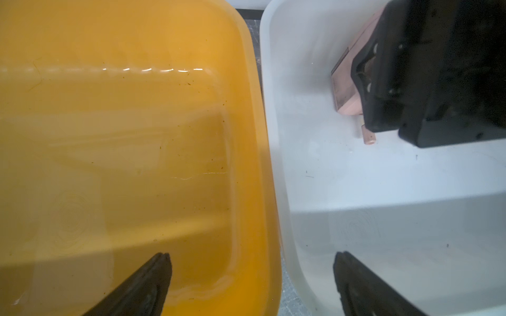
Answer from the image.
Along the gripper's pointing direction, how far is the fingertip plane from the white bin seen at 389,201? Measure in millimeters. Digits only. 91
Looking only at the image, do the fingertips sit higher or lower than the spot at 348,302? higher
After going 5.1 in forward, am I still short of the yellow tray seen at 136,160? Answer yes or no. no
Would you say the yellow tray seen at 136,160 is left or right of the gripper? left
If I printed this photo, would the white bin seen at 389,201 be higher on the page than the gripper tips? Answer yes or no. yes
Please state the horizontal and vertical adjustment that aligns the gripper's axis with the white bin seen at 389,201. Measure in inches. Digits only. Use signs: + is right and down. +6.0, +1.5
